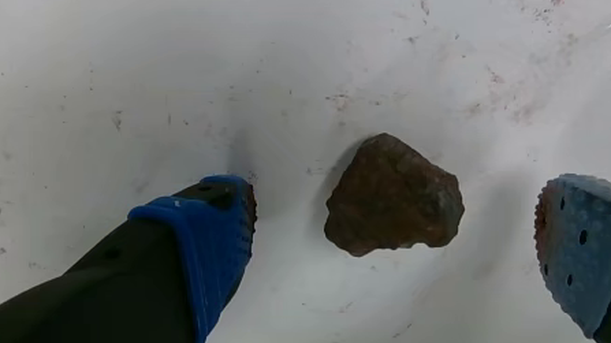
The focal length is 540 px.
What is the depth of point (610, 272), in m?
0.098
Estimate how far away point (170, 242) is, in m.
0.093
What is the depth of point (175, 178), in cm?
11.2
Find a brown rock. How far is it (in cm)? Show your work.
Location: (392, 200)
Edge pixels: (342, 176), (447, 243)
Apparent span = √((447 − 342)² + (243 − 176)²) = 125 px
Real span ≈ 2.5 cm
Distance from the camera = focal length × real span / apparent span = 540 × 2.5 / 125 = 10.8 cm
